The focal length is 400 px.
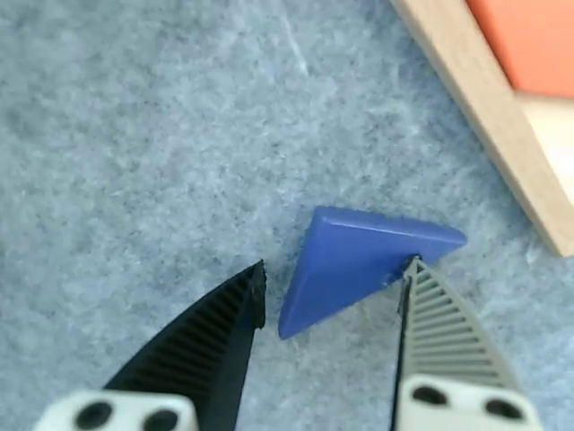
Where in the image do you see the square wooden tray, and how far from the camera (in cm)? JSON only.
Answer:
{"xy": [484, 108], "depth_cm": 9.9}

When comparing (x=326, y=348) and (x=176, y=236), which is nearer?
(x=176, y=236)

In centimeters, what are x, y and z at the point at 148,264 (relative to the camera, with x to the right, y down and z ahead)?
(-4.1, 1.4, 12.0)

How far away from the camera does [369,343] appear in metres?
0.145

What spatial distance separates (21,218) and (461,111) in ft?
0.395

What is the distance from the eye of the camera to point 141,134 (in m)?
0.102

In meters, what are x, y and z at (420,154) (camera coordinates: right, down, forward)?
(0.037, -0.017, 0.112)

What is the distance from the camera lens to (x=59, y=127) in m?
0.099

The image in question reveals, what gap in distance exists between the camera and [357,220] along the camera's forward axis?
4.44 inches

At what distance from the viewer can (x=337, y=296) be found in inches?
4.80

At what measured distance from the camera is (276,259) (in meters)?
0.124

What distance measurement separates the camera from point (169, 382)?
0.083 metres

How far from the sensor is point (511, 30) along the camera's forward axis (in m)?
0.090

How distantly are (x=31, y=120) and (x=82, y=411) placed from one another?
0.068 meters

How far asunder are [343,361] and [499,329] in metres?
0.058

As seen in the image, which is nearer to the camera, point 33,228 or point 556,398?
point 33,228

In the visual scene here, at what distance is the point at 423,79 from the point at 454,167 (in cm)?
2.7

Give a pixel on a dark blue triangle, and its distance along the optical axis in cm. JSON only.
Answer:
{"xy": [360, 265], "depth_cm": 11.7}
